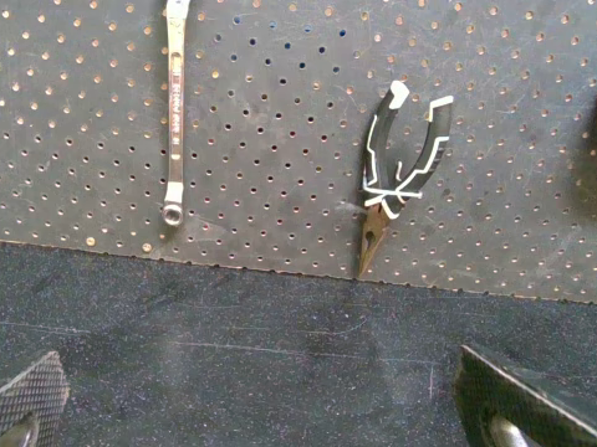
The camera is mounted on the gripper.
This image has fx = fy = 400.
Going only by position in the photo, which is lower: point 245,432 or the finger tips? Point 245,432
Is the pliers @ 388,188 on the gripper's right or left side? Right
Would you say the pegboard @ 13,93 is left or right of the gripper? Left
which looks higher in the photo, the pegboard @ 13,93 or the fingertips The pegboard @ 13,93
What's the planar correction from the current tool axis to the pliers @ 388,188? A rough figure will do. Right: 97 mm; down: 45 mm
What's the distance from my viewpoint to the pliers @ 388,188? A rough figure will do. 325 mm
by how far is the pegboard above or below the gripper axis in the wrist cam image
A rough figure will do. Up: 25 mm
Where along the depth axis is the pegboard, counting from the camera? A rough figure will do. 318 mm
